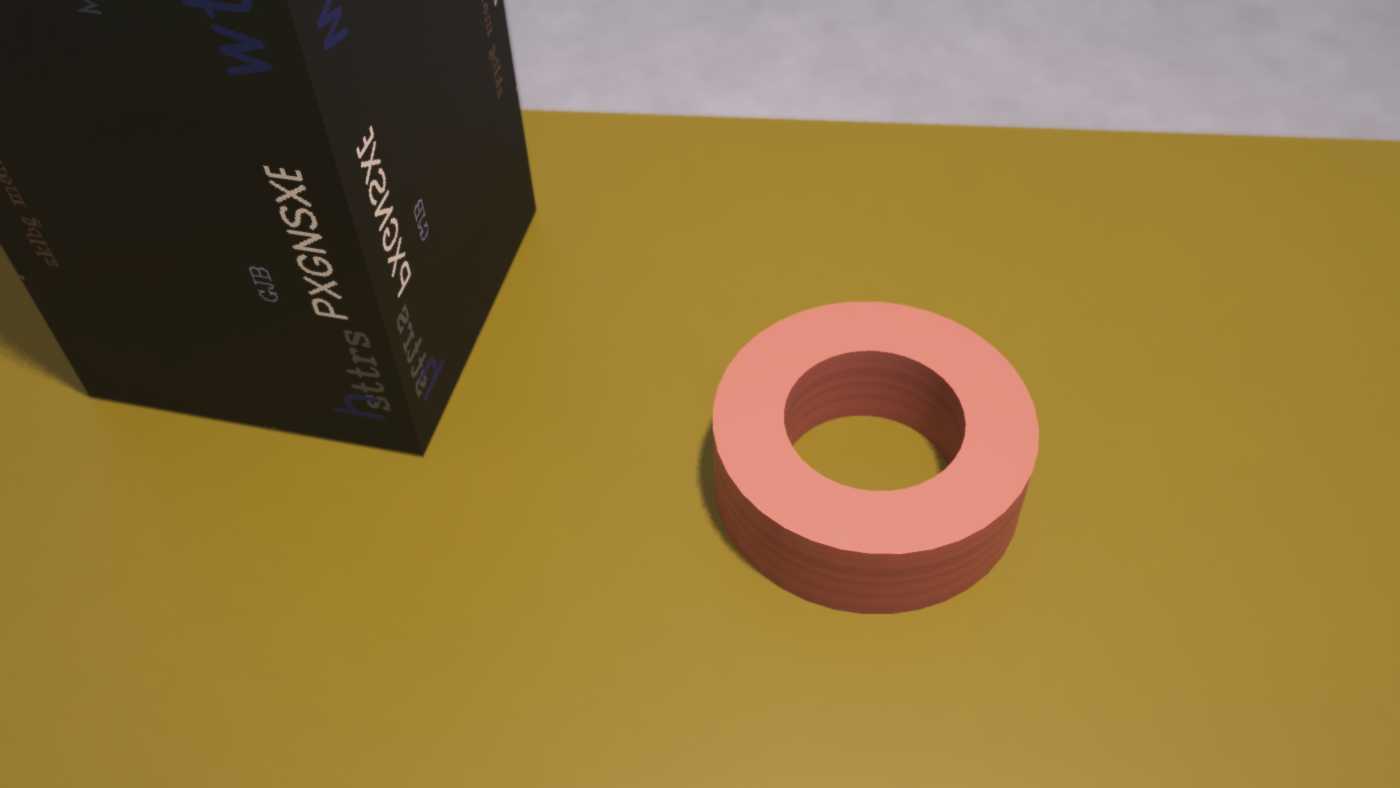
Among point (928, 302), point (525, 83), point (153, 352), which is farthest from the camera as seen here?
point (525, 83)

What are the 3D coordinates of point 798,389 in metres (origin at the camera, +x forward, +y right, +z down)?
(0.241, 0.018, -0.001)

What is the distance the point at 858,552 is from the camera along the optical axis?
21.4cm

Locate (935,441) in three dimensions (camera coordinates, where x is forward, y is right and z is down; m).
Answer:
(0.251, 0.045, 0.009)

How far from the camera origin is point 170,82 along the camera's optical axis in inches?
7.57

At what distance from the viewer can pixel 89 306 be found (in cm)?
24.0

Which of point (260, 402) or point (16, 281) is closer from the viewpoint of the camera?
point (260, 402)

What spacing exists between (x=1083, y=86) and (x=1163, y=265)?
1.197 meters

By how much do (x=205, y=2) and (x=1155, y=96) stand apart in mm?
1350

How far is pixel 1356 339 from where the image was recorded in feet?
0.876

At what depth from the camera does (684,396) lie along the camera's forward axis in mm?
261

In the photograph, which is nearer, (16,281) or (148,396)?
(148,396)

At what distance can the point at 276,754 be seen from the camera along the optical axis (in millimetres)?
214

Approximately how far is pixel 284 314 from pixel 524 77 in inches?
49.30

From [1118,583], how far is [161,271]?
0.575 feet

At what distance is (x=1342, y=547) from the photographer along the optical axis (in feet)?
0.772

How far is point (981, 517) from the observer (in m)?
0.218

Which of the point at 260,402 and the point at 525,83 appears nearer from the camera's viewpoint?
the point at 260,402

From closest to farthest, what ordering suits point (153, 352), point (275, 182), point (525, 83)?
point (275, 182), point (153, 352), point (525, 83)

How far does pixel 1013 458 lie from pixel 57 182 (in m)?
0.166

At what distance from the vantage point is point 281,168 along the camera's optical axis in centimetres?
20.1

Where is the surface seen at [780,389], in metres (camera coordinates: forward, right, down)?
(0.237, 0.014, -0.001)

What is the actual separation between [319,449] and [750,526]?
3.46 inches
